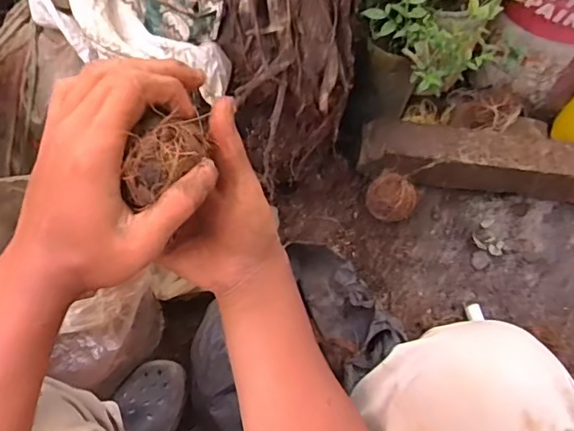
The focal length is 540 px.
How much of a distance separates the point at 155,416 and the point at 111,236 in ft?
1.771

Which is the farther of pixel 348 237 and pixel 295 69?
pixel 348 237

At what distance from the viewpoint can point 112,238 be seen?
29.1 centimetres

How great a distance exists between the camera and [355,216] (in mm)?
1000

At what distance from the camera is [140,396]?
779 millimetres

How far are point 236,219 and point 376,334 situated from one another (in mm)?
485

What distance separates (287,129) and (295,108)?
4.8cm

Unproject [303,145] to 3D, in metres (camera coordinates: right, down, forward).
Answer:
(0.023, -0.111, 0.904)

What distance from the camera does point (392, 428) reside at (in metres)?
0.410

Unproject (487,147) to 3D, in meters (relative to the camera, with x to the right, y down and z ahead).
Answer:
(0.344, -0.115, 0.999)

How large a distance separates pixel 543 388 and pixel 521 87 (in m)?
0.838

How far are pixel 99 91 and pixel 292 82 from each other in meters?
0.529

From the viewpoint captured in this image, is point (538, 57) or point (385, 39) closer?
point (385, 39)

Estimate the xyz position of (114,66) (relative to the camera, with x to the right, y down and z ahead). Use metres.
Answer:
(-0.098, -0.084, 0.305)

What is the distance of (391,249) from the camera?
38.44 inches

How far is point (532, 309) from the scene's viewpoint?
94.7 cm

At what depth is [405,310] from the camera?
91.7cm

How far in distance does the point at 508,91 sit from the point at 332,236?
1.462 feet

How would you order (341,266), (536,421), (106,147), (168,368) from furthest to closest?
(341,266)
(168,368)
(536,421)
(106,147)

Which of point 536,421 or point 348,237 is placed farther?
point 348,237

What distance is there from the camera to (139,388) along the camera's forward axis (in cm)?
79.1

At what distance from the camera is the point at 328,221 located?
0.994 meters

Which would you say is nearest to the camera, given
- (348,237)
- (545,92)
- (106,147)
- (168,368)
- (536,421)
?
(106,147)
